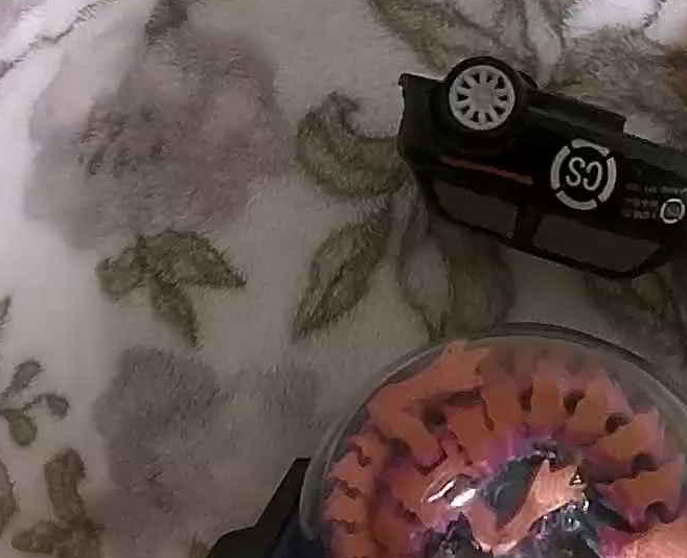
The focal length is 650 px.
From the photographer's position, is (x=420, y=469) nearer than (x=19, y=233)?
Yes

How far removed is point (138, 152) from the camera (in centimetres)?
27.1

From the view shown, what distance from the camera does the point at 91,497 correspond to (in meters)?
0.254

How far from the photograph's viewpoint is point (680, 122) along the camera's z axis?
19.2 centimetres

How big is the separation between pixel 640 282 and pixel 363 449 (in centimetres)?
13.0

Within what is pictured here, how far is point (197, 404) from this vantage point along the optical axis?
24.1 centimetres

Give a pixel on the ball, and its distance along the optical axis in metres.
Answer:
[521, 528], 0.087 metres

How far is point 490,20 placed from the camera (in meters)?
0.223

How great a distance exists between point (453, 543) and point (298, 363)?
5.61 inches

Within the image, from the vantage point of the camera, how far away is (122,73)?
0.285m

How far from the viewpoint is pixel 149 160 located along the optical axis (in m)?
0.268

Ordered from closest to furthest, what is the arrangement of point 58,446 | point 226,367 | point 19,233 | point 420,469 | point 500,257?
point 420,469 → point 500,257 → point 226,367 → point 58,446 → point 19,233

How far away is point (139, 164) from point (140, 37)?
6.9cm

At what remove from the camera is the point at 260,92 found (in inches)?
9.96

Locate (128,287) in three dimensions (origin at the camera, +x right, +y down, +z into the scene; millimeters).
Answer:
(-91, 3, 260)

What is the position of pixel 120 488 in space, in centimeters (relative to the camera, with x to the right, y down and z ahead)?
(-9.7, 8.4, 24.9)

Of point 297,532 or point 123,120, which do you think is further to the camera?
point 123,120
